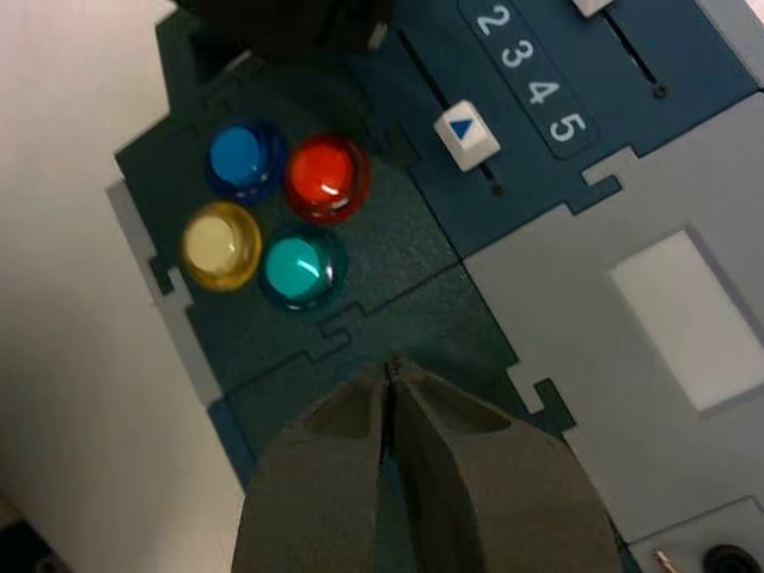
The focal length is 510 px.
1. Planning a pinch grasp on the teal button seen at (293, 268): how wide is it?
Around 2.0 centimetres
